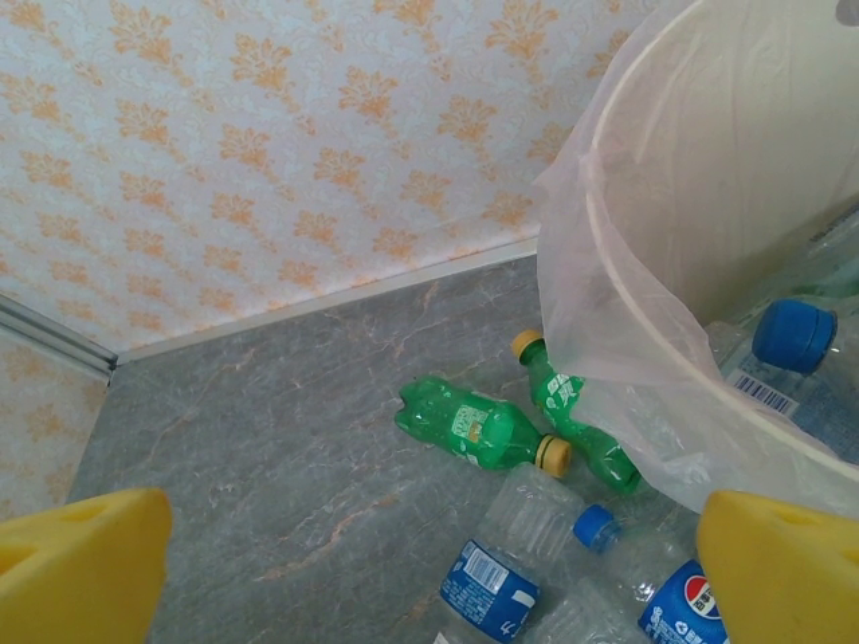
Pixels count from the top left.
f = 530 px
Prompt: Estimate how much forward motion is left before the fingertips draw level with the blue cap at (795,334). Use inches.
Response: The blue cap at (795,334) is 5.2 in ahead.

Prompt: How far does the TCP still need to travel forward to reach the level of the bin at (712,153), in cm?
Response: Looks like 23.5 cm.

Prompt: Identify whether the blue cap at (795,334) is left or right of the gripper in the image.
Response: That's right.

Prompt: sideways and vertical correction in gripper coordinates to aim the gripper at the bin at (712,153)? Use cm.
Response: Go 15.5 cm right and 2.7 cm up.

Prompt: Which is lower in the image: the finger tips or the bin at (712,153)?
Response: The finger tips are lower in the image.

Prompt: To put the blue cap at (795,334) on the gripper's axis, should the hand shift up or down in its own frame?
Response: Go down.

